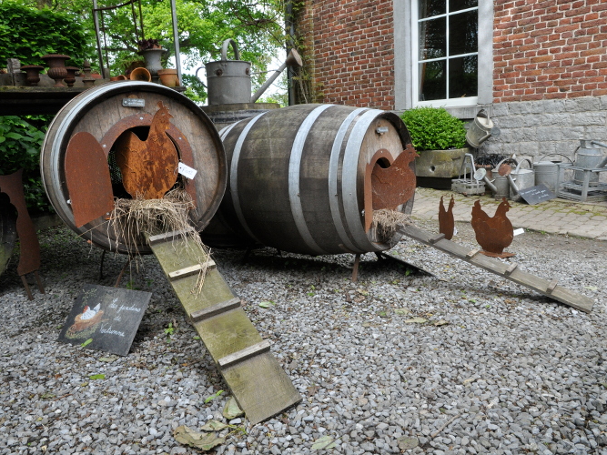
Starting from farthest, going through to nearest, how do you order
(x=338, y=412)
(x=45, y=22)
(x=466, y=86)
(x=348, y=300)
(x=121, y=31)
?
1. (x=121, y=31)
2. (x=466, y=86)
3. (x=45, y=22)
4. (x=348, y=300)
5. (x=338, y=412)

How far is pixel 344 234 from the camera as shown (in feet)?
10.9

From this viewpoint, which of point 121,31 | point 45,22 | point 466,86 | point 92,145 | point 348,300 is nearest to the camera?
point 92,145

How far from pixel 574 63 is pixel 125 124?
5888 millimetres

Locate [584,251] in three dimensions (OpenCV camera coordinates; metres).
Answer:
(2.51, 0.21, 4.40)

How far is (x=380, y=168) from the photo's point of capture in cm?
342

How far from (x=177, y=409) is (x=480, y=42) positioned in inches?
265

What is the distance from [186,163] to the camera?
10.3 ft

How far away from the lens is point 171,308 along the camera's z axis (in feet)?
10.4

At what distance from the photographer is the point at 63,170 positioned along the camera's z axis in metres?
2.60

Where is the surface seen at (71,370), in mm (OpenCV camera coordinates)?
(-1159, 716, 2446)

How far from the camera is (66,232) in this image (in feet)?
18.3

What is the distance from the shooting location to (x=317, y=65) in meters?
9.10

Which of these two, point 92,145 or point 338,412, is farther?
point 92,145

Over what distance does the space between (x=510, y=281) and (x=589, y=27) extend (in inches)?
175

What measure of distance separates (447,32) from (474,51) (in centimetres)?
57

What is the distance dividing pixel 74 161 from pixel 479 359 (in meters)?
2.30

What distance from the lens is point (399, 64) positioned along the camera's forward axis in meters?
7.90

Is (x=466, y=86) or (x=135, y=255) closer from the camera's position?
(x=135, y=255)

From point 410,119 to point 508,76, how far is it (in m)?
1.43

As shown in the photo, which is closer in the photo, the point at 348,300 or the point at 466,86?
the point at 348,300

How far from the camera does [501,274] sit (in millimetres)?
3161

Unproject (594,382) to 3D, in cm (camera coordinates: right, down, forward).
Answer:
(130, 69, 220)
